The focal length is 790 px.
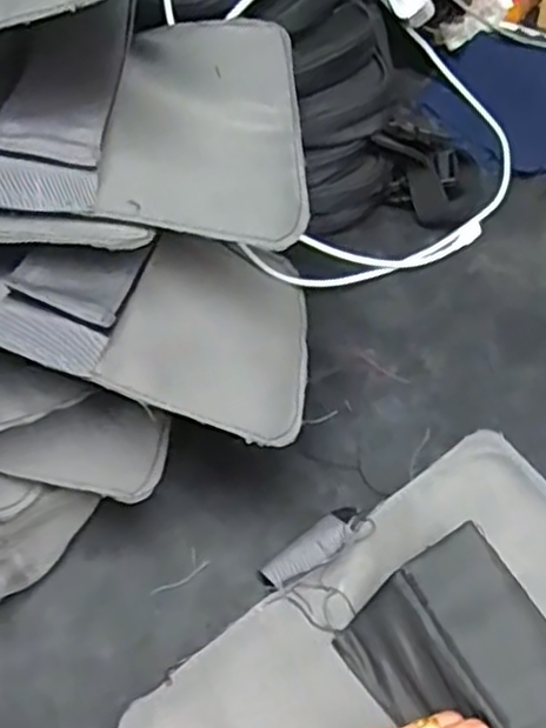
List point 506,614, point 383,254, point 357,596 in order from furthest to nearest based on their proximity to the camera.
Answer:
point 383,254
point 357,596
point 506,614

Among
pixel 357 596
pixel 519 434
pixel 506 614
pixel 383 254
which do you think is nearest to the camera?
pixel 506 614

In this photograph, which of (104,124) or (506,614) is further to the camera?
(104,124)

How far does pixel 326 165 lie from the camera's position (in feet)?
1.94

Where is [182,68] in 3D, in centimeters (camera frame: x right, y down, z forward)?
(-5.5, -18.7, 53.9)

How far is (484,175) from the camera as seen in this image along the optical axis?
0.65 metres

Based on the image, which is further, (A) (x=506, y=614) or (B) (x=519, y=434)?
(B) (x=519, y=434)

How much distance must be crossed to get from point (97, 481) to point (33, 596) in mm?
78

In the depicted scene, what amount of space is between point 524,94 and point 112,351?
1.621 ft

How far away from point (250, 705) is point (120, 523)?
137 millimetres

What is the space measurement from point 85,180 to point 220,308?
11.1 cm

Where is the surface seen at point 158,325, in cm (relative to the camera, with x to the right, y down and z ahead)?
(-6.1, -2.0, 44.2)

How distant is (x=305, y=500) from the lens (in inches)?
18.77

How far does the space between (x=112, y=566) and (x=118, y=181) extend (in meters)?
0.21

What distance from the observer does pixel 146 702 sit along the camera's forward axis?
38.7cm

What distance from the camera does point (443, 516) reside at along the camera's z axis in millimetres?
428

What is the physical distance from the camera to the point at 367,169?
609 mm

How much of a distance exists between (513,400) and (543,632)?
195 millimetres

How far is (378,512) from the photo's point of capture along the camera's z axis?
0.43m

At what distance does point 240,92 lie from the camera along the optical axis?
1.731 ft

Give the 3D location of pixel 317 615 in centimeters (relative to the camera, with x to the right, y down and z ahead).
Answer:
(2.3, 13.2, 40.5)

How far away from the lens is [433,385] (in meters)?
0.53

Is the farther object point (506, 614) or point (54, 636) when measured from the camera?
point (54, 636)
